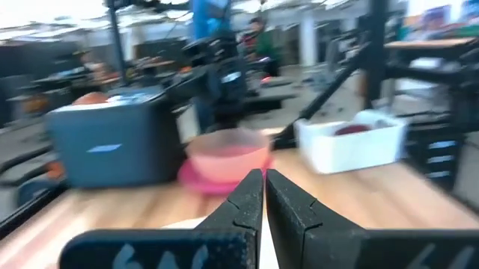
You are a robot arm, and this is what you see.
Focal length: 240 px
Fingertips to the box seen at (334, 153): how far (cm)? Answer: 40.8 centimeters
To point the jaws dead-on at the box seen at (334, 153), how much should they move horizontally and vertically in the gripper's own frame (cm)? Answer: right 17.3 centimeters, then down 13.9 centimeters
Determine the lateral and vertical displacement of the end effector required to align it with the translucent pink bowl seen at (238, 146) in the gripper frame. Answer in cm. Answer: left 1.9 centimeters, then down 15.0 centimeters
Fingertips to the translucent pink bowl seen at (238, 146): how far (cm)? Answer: 43.5 centimeters
